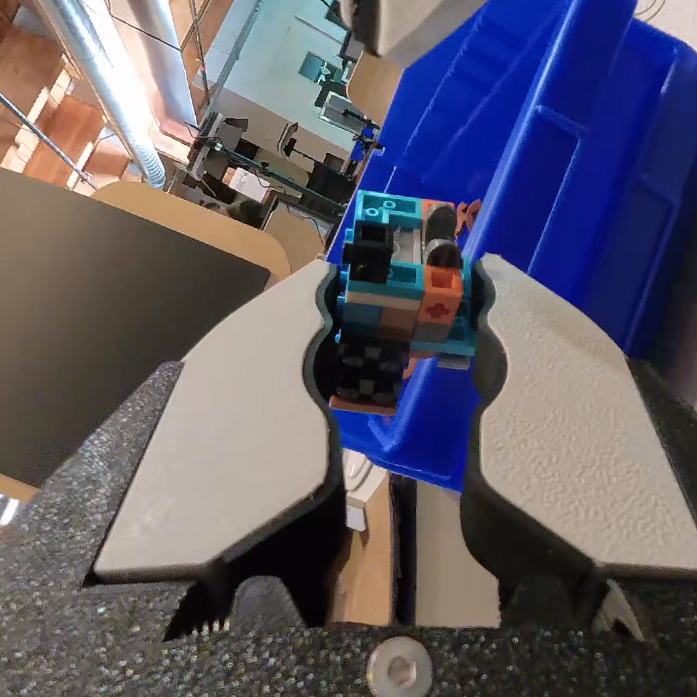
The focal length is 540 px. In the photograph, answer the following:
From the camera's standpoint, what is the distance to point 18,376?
1.965 feet

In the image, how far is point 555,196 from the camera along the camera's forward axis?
0.632 feet

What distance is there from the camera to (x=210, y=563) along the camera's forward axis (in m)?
0.067

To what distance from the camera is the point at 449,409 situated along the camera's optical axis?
0.190m

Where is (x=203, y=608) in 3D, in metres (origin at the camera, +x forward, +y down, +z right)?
(0.068, 0.030, -0.016)

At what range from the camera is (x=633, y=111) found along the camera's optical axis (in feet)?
0.667

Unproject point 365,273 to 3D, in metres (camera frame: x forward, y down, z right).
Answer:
(0.110, -0.016, 0.004)

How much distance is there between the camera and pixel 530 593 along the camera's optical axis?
6.0cm

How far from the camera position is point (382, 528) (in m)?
0.429

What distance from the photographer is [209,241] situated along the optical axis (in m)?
0.593

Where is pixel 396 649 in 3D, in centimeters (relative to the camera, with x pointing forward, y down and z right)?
(5.5, 2.9, 0.5)

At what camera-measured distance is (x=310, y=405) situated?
8.7 centimetres
